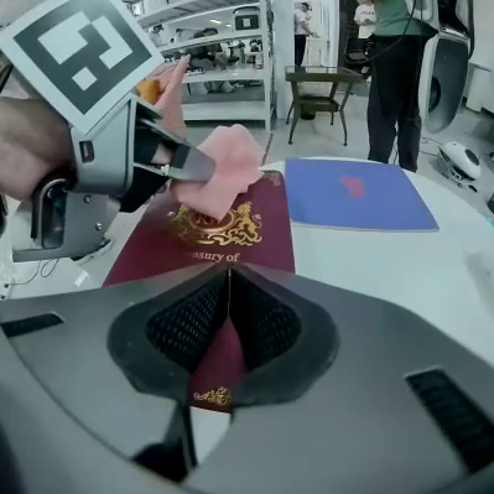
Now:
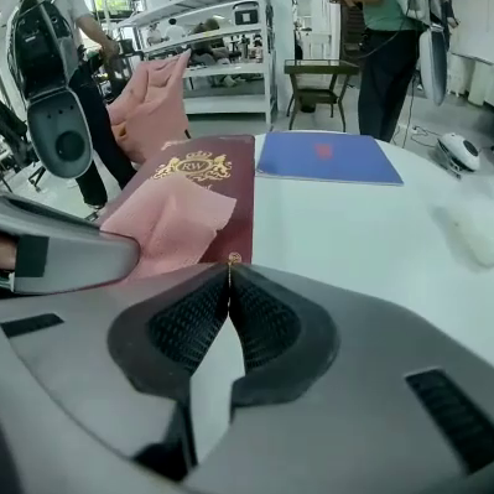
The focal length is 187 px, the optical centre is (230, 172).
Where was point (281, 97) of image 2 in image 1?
[281, 104]
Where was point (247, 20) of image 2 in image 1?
[247, 25]
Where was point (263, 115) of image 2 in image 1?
[262, 123]
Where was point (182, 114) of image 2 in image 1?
[181, 121]
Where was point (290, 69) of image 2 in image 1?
[292, 77]
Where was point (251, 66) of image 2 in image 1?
[249, 71]
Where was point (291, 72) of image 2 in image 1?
[293, 79]
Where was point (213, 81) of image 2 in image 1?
[211, 86]
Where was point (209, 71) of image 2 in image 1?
[207, 76]
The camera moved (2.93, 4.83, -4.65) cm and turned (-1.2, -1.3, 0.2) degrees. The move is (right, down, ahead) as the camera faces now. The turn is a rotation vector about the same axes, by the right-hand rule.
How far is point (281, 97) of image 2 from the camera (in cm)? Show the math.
Match in image 1: (281, 104)
Lens distortion: small
Corrected for the turn = (281, 104) rotated by (1.2, 1.3, -0.2) degrees = (286, 99)
Shift in x = 286 - 281 = 5 px, too small to triangulate
Estimated depth ~ 212.7 cm
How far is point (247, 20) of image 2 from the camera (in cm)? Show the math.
Match in image 1: (247, 25)
Lens distortion: too large to triangulate
Estimated depth ~ 153.3 cm
